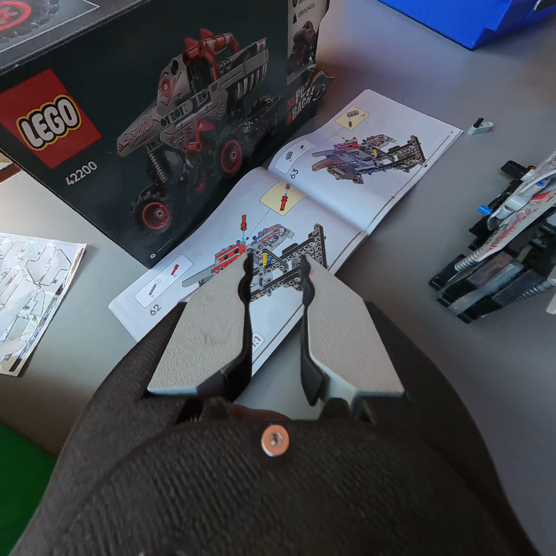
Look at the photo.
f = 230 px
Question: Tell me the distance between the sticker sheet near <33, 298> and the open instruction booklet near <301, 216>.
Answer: About 243 millimetres

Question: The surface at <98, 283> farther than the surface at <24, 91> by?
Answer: About 113 millimetres

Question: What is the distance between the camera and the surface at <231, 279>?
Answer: About 107 millimetres

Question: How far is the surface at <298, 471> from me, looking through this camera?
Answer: About 45 millimetres

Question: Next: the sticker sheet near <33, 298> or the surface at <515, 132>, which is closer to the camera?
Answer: The sticker sheet near <33, 298>

